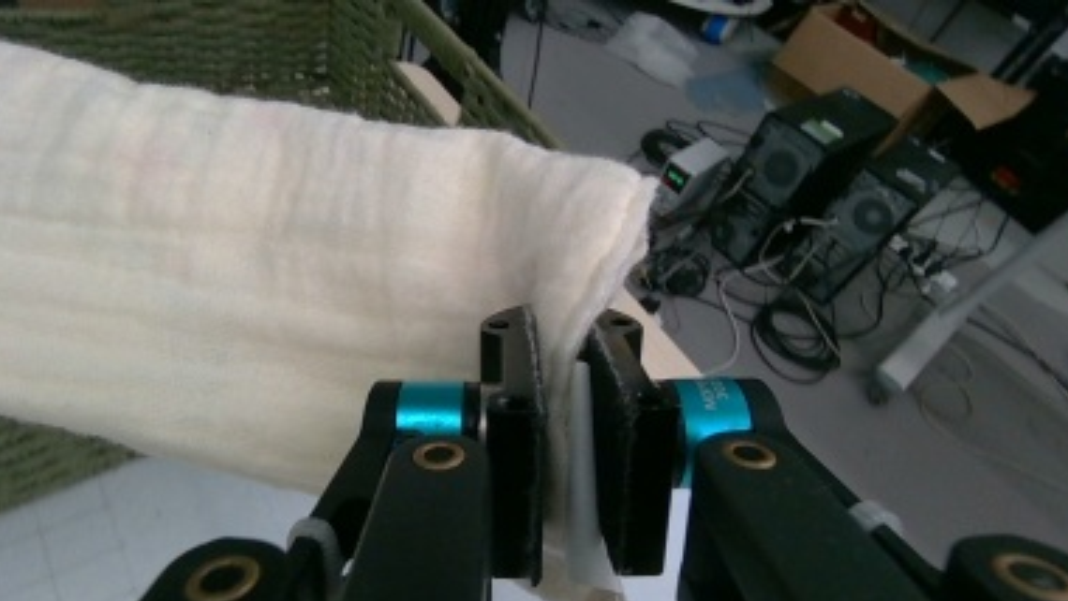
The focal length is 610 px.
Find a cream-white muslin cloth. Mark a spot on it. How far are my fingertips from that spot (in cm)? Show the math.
Where the fingertips would meet: at (539, 371), depth: about 11.2 cm
Cream-white muslin cloth: at (192, 259), depth: about 14.0 cm
Ahead = object depth - fingertip depth = 14.0 - 11.2 = 2.8 cm
Right of the fingertips: about -7.7 cm
Down from the fingertips: about -2.4 cm
Distance = sqrt(ahead^2 + right^2 + down^2) = sqrt(2.8^2 + (-7.7)^2 + (-2.4)^2) = 8.5 cm
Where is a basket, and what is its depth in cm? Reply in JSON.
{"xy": [304, 51], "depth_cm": 44.4}
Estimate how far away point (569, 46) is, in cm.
217.7
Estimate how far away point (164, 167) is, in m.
0.147
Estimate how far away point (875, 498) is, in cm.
122.3
